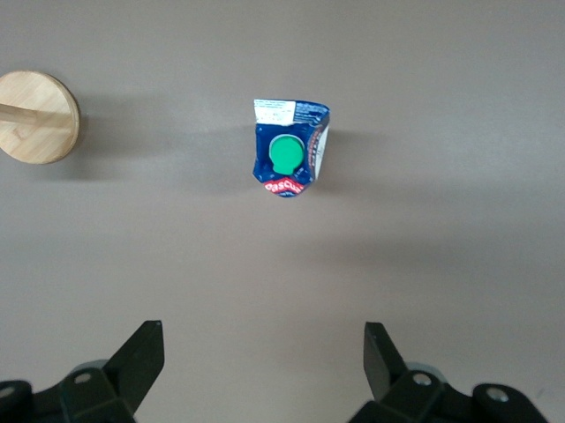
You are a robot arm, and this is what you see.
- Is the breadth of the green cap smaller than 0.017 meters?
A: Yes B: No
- B: No
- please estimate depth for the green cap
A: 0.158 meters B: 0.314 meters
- B: 0.314 meters
